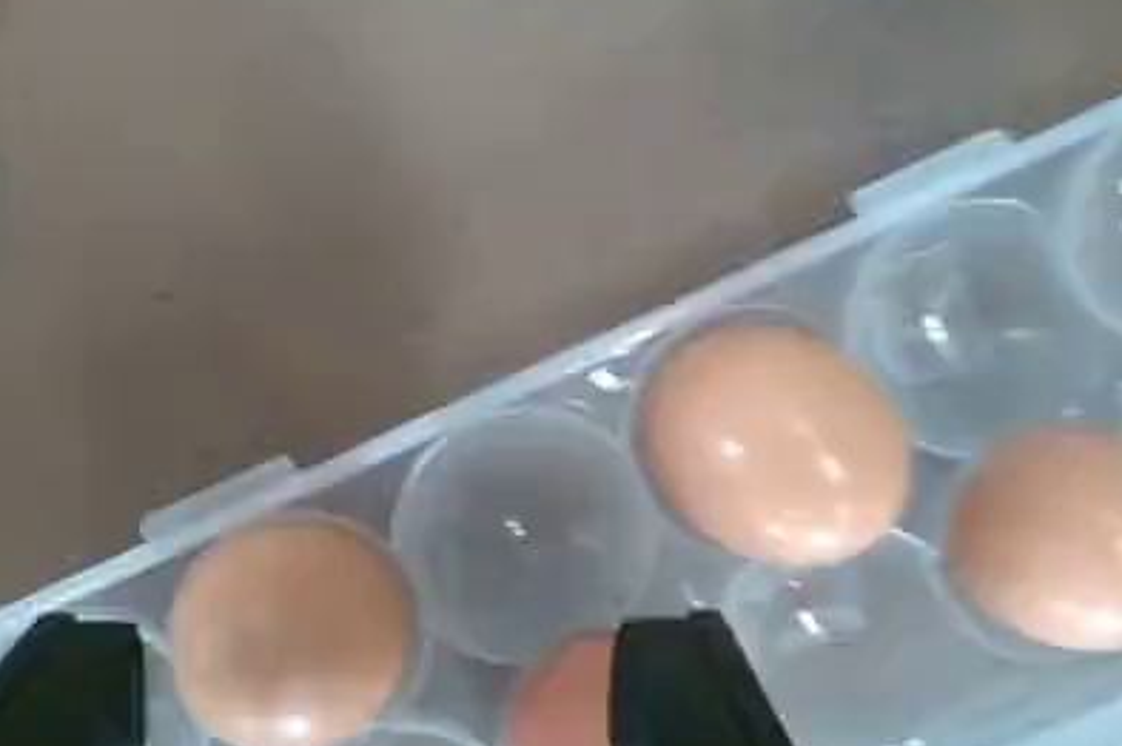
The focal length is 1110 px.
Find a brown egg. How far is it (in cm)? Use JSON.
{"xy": [291, 622], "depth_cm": 19.1}
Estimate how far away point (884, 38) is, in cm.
23.2
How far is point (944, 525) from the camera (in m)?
0.22
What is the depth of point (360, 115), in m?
0.23
